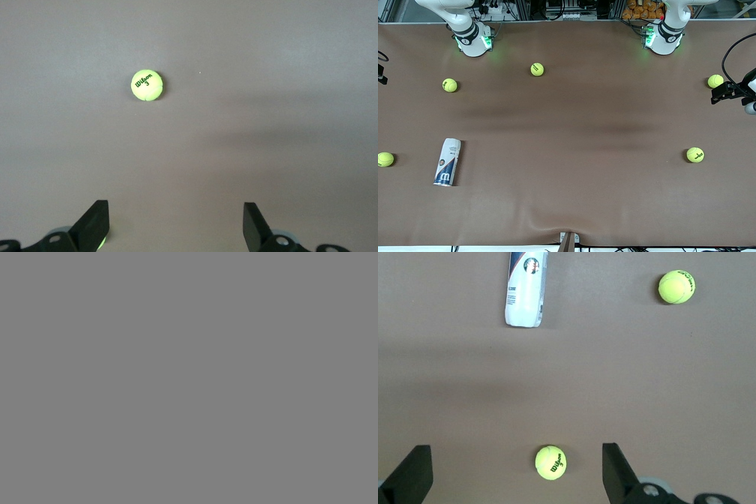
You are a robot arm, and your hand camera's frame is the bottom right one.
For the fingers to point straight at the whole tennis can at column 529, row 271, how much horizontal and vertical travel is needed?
Shift it 0.1 cm to the right and 14.8 cm up.
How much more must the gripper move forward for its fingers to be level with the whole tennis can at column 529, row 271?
That'd be 39.9 cm.
